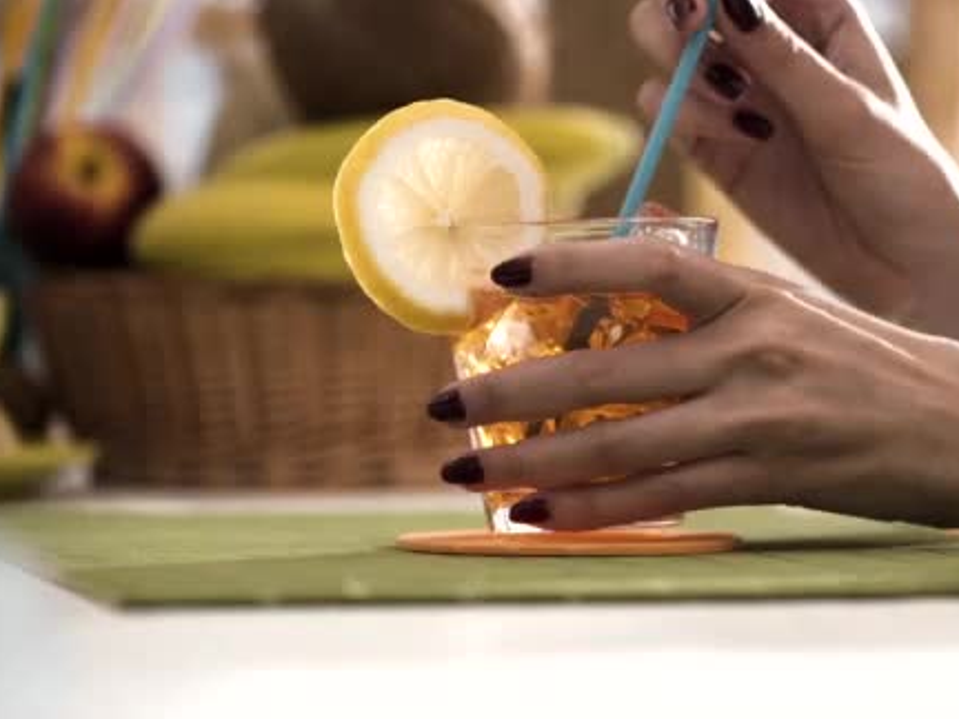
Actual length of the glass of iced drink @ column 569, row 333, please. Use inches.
4.0 in

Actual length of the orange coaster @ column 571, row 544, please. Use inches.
3.9 in

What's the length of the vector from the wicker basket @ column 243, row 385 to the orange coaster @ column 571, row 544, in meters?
0.489 m

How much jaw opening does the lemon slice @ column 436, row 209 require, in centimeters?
6.7 cm

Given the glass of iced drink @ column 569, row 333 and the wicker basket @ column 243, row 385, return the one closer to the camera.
The glass of iced drink

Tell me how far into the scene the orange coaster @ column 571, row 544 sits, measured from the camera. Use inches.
36.4 in

